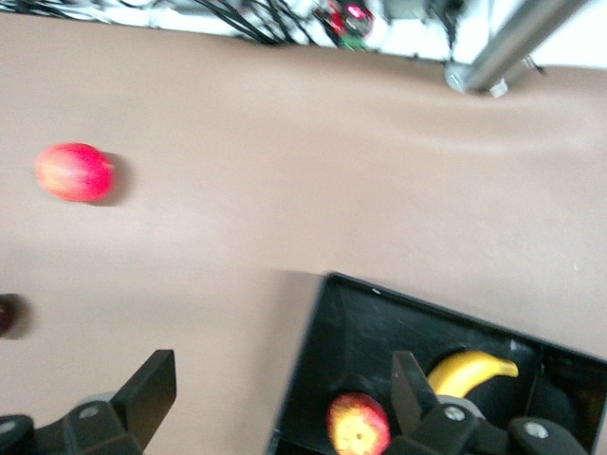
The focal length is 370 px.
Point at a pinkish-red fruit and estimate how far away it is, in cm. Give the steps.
Location: (75, 171)
Endpoints: (75, 142), (75, 201)
Apparent size = 201 - 142 = 59 px
Real size: about 7.1 cm
Depth = focal length * real size / apparent size = 370 * 7.1 / 59 = 44.5 cm
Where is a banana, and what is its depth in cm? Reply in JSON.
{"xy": [471, 373], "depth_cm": 43.5}
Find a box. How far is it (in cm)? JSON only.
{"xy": [379, 323], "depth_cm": 47.9}
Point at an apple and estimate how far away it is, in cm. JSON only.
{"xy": [359, 425], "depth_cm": 41.1}
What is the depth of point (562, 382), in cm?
43.3
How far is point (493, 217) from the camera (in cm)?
48.4
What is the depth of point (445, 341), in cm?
47.6
